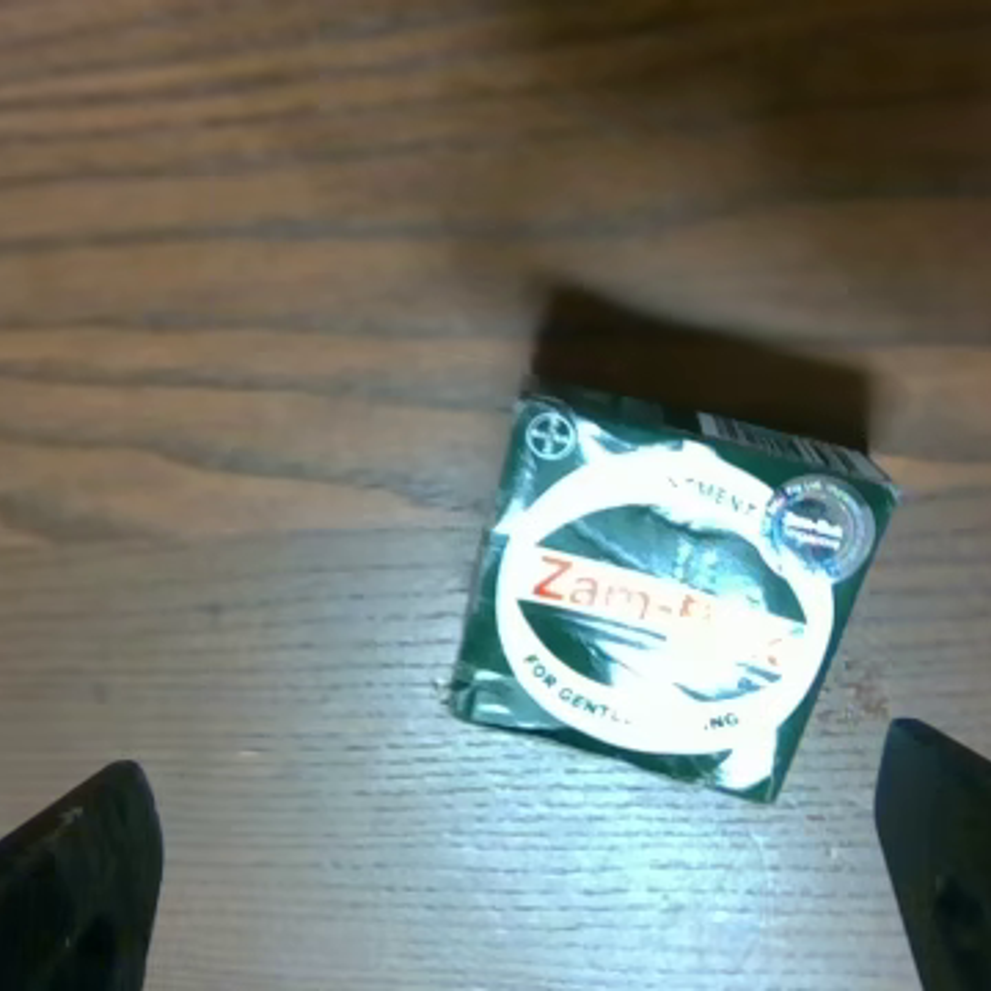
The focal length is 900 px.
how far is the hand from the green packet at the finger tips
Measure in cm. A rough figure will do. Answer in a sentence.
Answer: From the end effector fingertips to the green packet it is 6 centimeters.
